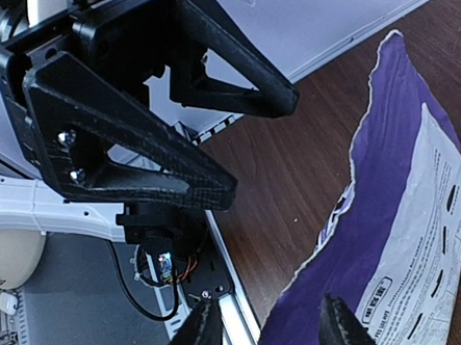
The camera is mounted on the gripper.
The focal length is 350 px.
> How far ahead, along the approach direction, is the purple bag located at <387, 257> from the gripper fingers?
4.7 centimeters
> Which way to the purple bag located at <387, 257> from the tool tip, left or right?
right
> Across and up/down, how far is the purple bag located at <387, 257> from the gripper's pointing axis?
5.4 centimeters right, 2.5 centimeters down
